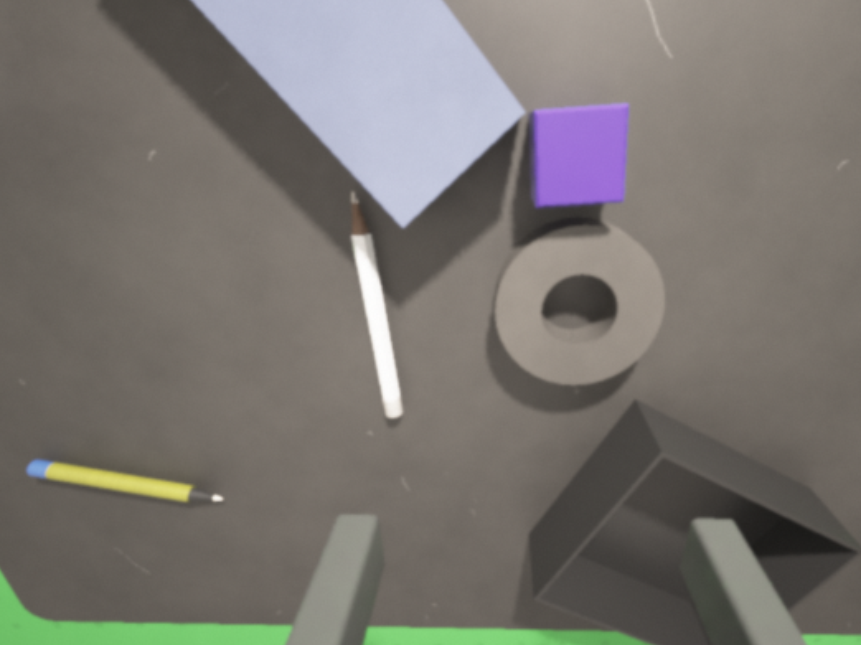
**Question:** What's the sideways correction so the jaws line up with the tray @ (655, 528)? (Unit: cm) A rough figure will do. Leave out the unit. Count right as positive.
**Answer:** +8

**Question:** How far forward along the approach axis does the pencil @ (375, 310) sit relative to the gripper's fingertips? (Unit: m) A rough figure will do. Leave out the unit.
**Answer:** 0.11

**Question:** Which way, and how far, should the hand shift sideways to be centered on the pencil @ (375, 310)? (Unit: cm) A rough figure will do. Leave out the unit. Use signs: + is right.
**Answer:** -6

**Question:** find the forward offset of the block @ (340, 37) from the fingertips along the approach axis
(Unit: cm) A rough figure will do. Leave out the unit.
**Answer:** 9

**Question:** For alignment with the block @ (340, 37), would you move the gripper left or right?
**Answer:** left

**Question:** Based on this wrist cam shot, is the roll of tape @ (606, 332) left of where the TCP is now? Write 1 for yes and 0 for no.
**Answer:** 0

